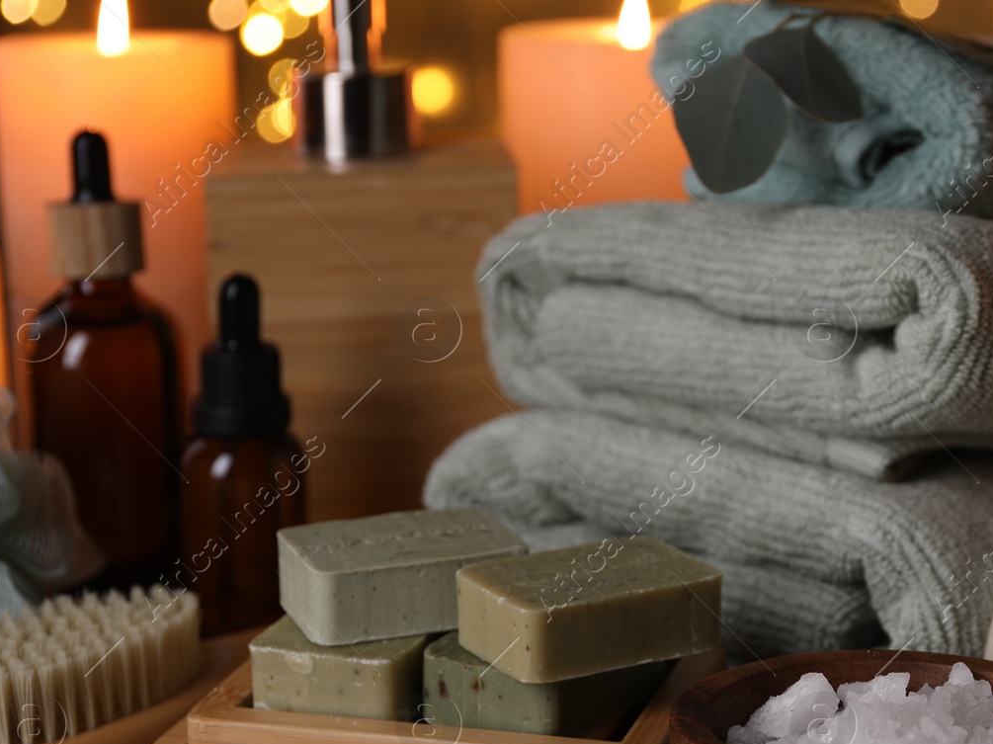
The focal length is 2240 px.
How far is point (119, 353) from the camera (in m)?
0.693
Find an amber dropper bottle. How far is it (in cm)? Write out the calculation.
Position in the image: (105, 378)
Opposite edges: (77, 137), (130, 584)
Size in pixels = sqrt((130 - 77)^2 + (584 - 137)^2) = 450 px
Actual size ≈ 13.9 cm
Depth = focal length * actual size / size in pixels = 2240 * 13.9 / 450 = 69.2 cm
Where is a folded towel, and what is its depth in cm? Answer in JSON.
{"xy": [852, 324], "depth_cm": 56.8}
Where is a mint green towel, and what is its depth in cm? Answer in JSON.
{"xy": [789, 524], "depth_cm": 59.1}
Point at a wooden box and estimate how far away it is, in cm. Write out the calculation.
Position in the image: (368, 303)
Opposite edges: (352, 161), (396, 506)
Size in pixels = sqrt((396 - 352)^2 + (506 - 161)^2) = 348 px
Actual size ≈ 10.9 cm
Depth = focal length * actual size / size in pixels = 2240 * 10.9 / 348 = 70.2 cm
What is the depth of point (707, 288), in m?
0.595
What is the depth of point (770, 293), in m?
0.580
